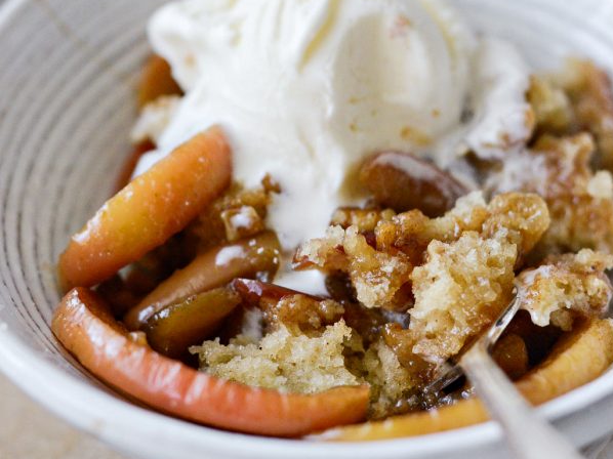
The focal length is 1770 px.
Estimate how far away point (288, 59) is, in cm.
39.4
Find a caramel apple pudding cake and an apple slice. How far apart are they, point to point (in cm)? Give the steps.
Caramel apple pudding cake: at (350, 207), depth ≈ 38.9 cm
Apple slice: at (190, 382), depth ≈ 34.4 cm
Gap across the image ≈ 4.5 cm
Depth gap = 38.9 − 34.4 = 4.5 cm
Straight-line distance = √(gap across the image² + depth gap²) = √(4.5² + 4.5²) = 6.4 cm
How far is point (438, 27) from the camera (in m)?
0.416
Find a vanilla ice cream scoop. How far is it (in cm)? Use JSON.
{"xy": [321, 73], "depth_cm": 39.4}
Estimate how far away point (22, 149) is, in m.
0.406
